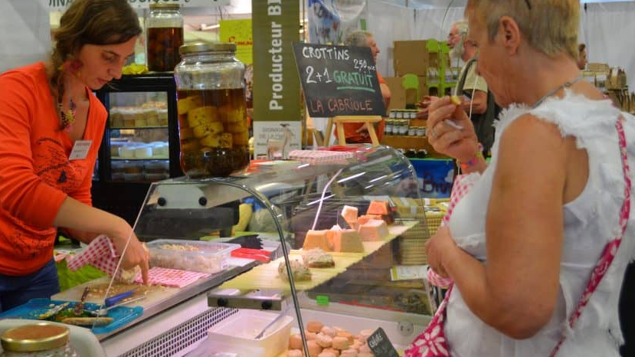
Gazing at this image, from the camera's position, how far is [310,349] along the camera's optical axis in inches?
99.7

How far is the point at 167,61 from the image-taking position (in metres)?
4.54

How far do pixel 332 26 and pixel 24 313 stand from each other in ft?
16.3

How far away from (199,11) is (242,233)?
835 centimetres

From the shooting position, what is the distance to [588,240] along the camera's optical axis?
1509mm

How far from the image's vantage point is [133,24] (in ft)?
8.22

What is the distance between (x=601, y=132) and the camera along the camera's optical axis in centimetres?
149

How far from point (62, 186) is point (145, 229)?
0.67m

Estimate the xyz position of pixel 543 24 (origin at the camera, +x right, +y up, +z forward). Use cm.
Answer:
(47, 32, 149)

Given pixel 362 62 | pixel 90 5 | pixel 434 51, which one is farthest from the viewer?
pixel 434 51

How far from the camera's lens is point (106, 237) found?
7.45 ft

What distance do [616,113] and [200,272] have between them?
4.78 ft

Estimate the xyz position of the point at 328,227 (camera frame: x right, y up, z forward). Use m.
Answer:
(0.04, -0.18, 2.70)

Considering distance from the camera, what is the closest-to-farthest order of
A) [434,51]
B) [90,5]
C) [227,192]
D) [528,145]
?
[528,145] → [227,192] → [90,5] → [434,51]

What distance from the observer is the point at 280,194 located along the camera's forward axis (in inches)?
88.3

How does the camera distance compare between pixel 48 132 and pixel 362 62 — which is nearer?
pixel 48 132

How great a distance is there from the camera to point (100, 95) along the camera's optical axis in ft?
18.9

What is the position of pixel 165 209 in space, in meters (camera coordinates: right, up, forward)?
(-0.45, -0.09, 2.08)

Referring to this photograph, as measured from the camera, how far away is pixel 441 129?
6.80 feet

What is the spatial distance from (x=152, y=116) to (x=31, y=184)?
3448 millimetres

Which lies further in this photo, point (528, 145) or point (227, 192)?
point (227, 192)

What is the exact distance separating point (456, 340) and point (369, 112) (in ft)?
8.78
